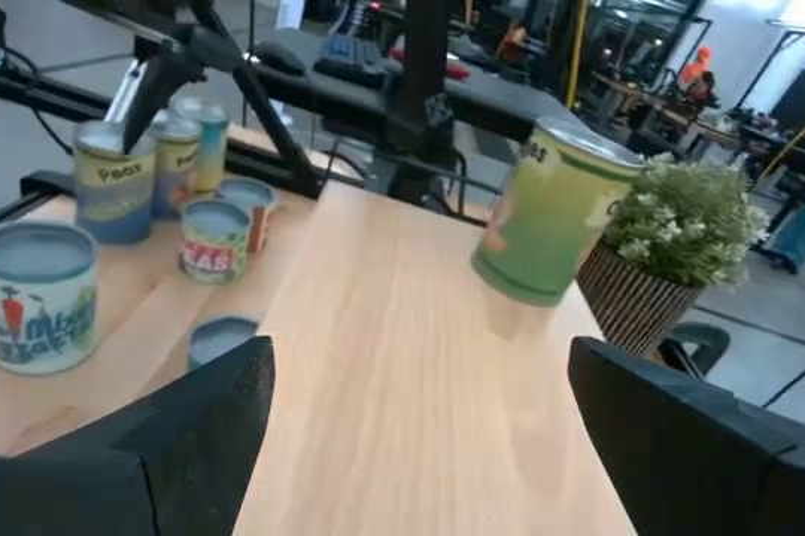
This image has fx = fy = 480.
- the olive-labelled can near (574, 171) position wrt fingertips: right by 3.8 inches, up by 0.5 inches and forward by 7.1 inches
